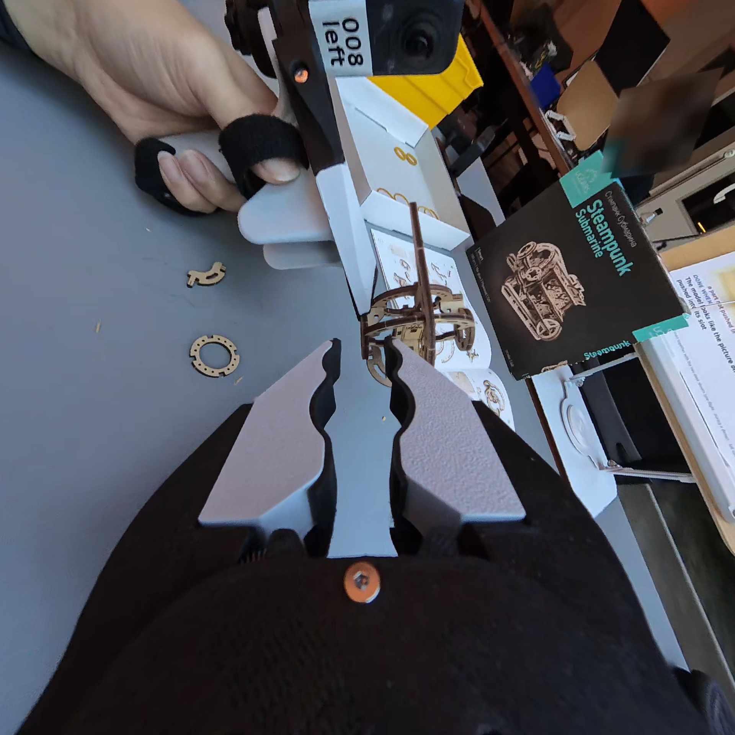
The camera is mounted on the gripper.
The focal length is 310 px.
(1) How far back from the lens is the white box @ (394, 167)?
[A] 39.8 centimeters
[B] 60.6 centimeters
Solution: [A] 39.8 centimeters
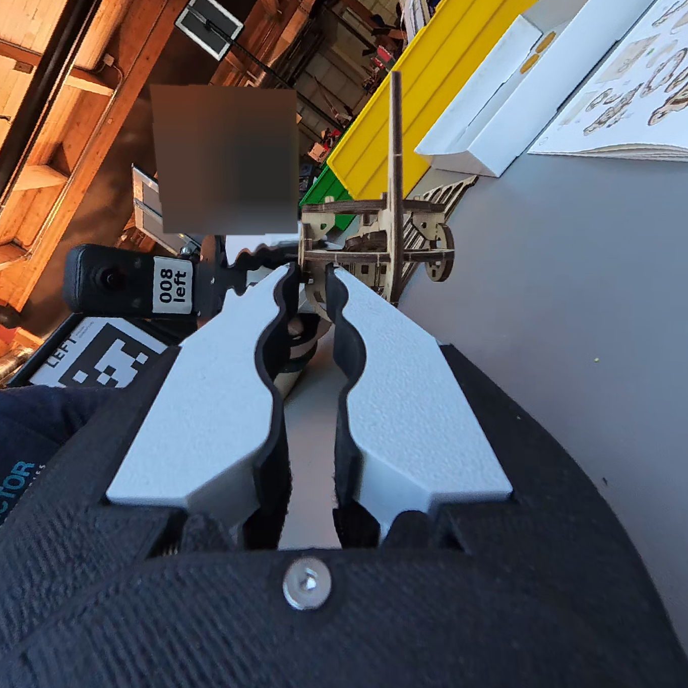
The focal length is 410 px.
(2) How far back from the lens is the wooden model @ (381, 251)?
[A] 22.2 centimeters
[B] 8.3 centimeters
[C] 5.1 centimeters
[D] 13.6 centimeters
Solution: [D] 13.6 centimeters
